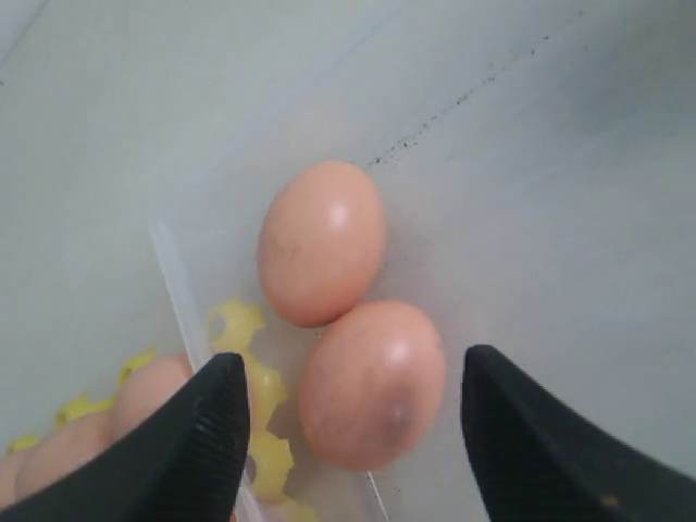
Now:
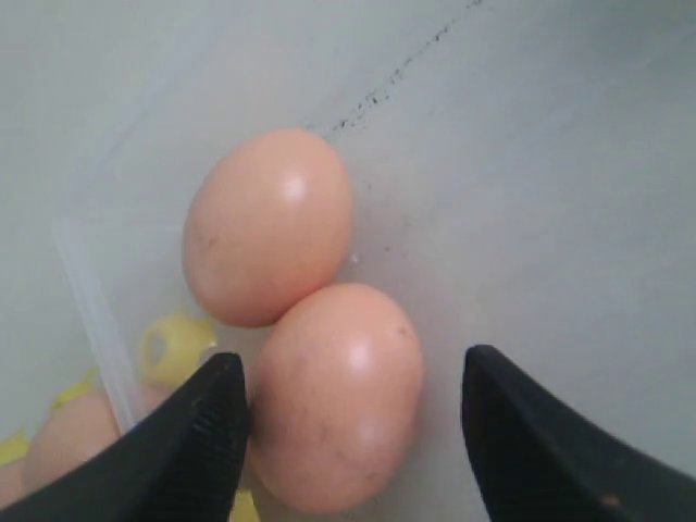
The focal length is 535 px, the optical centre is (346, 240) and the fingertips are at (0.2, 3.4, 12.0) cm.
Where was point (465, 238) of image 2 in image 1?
[472, 256]
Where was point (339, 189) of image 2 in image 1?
[377, 212]
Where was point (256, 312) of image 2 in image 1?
[313, 315]
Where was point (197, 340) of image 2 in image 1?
[249, 324]
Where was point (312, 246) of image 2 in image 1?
[357, 260]
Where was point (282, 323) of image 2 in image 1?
[335, 326]
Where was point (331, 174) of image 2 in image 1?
[371, 200]
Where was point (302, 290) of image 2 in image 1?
[349, 298]
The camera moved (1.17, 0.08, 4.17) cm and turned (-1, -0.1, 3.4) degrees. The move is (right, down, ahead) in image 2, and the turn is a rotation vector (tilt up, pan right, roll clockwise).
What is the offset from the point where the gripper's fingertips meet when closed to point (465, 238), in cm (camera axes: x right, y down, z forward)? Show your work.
In image 1: (472, 256)
Lens distortion: small
With the camera's turn undone = (472, 256) rotated by (1, 0.1, -3.4) degrees = (473, 239)
Disparity in x = 473 - 465 = 8 px, too small to triangulate
Estimated depth ~ 14.4 cm
Right of the camera = (x - centre x) * depth / focal length = (465 - 346) * 14.4 / 535 = 3.2 cm
Down from the camera = (y - centre y) * depth / focal length = (238 - 240) * 14.4 / 535 = -0.1 cm
From the fingertips = (right, down, depth) - fingertips = (3.2, -0.1, 14.4) - (0.2, 3.4, 12.0) = (3.0, -3.5, 2.4) cm
Between the fingers? no
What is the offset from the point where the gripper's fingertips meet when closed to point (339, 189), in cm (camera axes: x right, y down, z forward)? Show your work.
In image 1: (377, 212)
Lens distortion: small
With the camera's turn undone = (377, 212) rotated by (1, 0.1, -3.4) degrees = (376, 201)
Disparity in x = 376 - 339 = 37 px
Pixels from centre = 376 - 346 = 30 px
Depth = (focal length * move right - pixels from centre * move ahead) / disparity = (535 * 1.17 - 30 * 4.17) / 37 = (625.95 - 125.1) / 37 = 500.85 / 37 = 13.5 cm
Right of the camera = (x - centre x) * depth / focal length = (339 - 346) * 13.5 / 535 = -0.2 cm
Down from the camera = (y - centre y) * depth / focal length = (189 - 240) * 13.5 / 535 = -1.3 cm
From the fingertips = (right, down, depth) - fingertips = (-0.2, -1.3, 13.5) - (0.2, 3.4, 12.0) = (-0.4, -4.7, 1.5) cm
Between the fingers? no
